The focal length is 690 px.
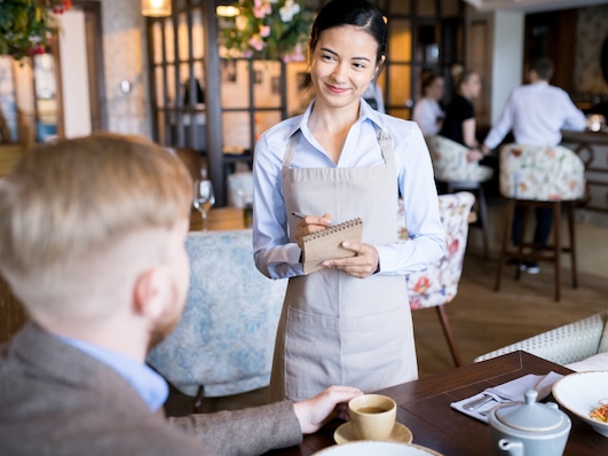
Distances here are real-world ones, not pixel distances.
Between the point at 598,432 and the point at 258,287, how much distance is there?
172cm

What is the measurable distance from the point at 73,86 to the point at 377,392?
6083 mm

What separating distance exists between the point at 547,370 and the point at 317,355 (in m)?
0.51

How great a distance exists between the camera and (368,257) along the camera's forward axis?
149cm

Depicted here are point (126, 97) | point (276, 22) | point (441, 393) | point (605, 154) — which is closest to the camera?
point (441, 393)

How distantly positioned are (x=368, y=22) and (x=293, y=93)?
5642 mm

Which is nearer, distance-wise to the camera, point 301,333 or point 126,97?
point 301,333

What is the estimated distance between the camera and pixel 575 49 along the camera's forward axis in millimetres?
10141

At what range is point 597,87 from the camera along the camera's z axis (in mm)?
10128

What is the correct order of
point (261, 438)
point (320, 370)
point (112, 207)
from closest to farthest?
1. point (112, 207)
2. point (261, 438)
3. point (320, 370)

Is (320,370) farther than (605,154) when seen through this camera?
No

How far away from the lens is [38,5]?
339 centimetres

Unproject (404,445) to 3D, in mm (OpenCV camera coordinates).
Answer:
(154, 331, 1046)

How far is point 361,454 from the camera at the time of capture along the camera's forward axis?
105cm

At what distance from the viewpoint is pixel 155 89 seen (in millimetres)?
6912

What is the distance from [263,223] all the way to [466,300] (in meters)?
3.16

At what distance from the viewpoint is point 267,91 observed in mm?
6221

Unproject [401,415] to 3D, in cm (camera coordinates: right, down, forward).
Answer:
(18, 35, 127)

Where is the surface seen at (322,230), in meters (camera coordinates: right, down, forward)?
(0.04, 0.01, 1.42)

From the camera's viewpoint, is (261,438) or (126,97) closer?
(261,438)

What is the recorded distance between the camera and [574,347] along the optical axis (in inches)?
84.0

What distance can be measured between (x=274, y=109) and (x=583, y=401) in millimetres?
5260

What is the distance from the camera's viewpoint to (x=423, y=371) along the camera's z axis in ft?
11.1
